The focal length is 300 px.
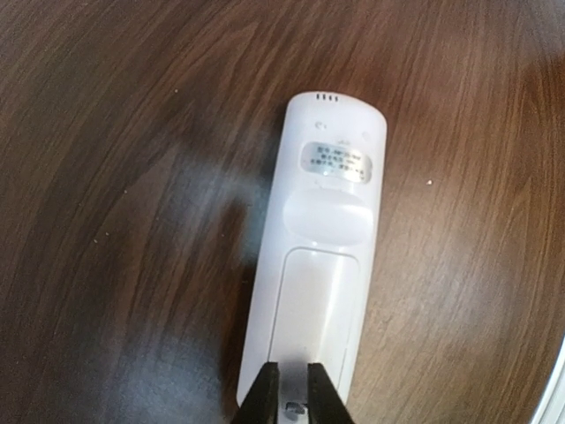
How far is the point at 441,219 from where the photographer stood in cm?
13.4

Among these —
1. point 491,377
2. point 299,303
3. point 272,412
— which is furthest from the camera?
point 491,377

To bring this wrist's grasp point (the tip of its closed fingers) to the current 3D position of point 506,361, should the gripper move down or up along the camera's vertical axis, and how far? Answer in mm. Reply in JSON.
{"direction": "down", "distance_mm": 30}

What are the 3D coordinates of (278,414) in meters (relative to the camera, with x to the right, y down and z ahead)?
(-0.004, 0.071, 0.094)

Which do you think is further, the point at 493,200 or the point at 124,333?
the point at 493,200

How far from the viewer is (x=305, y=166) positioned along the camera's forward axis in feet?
0.353

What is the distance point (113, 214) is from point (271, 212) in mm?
72

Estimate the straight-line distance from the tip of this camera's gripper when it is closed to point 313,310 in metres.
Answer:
0.024

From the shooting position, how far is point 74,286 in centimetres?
11.1

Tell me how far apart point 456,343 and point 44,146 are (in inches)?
9.35

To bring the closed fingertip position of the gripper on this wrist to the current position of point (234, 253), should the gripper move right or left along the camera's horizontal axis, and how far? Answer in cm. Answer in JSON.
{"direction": "left", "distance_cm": 2.4}

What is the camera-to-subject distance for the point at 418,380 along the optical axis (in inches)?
4.83

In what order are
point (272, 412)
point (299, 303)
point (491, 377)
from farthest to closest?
point (491, 377)
point (299, 303)
point (272, 412)

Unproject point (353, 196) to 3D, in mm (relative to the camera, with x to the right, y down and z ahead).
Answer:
(23, -9, 106)

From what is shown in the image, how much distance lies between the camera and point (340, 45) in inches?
5.52

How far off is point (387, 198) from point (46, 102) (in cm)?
19.0

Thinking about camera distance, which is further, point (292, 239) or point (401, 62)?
point (401, 62)

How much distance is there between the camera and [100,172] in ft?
0.389

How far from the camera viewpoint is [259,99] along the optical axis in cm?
13.1

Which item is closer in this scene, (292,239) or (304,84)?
(292,239)

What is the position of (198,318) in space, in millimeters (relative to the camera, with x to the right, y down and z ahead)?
(-39, 41, 116)

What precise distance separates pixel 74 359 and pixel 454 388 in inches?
7.57

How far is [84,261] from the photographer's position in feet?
0.370

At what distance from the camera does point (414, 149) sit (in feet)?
0.448

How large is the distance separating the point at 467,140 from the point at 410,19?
8.7cm

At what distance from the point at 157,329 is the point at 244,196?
0.069m

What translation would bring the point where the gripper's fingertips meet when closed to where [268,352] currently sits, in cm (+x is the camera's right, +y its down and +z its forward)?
(-0.9, -0.6, 0.6)
